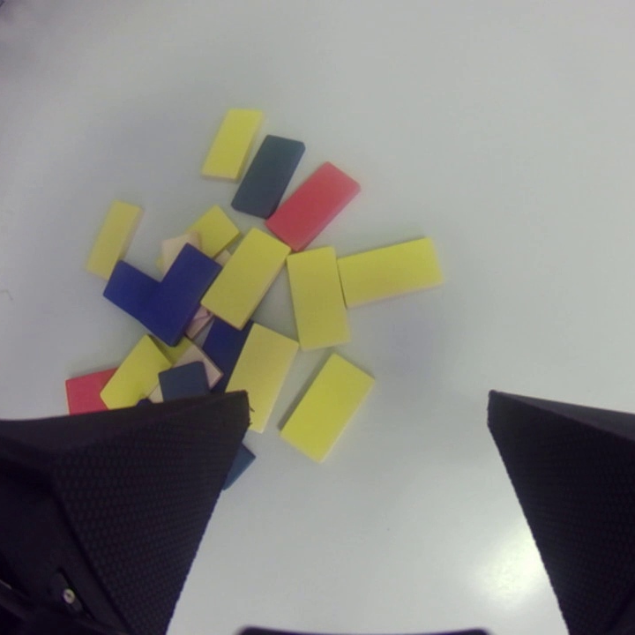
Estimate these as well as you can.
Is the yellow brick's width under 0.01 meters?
no

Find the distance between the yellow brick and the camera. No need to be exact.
0.16 meters

